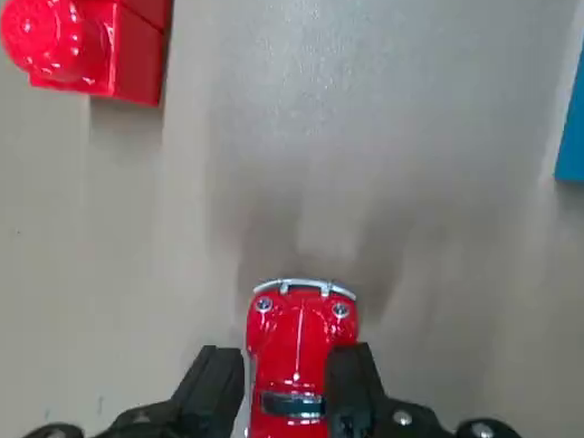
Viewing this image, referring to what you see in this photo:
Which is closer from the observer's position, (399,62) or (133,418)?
(133,418)

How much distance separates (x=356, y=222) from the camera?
184 mm

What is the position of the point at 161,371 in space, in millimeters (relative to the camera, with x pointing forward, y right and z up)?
(204, -61, -72)

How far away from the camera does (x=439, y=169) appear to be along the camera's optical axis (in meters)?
0.177

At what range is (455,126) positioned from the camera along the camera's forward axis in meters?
0.174

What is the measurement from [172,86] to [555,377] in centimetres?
20.9

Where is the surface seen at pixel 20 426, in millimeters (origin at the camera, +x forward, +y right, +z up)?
(217, -134, -103)

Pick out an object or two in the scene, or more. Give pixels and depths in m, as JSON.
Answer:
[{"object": "tiny red toy car", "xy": [294, 371], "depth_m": 0.145}]

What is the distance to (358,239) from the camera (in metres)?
0.185

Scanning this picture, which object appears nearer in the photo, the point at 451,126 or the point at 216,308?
the point at 451,126

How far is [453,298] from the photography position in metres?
0.183

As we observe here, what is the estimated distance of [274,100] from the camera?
18.1 cm

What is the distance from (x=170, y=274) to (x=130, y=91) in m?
0.080

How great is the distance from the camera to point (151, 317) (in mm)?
201

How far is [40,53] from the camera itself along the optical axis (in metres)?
0.136

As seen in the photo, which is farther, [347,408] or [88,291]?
[88,291]

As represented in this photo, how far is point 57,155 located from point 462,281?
0.186 metres

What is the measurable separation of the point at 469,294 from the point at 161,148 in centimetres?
14.7
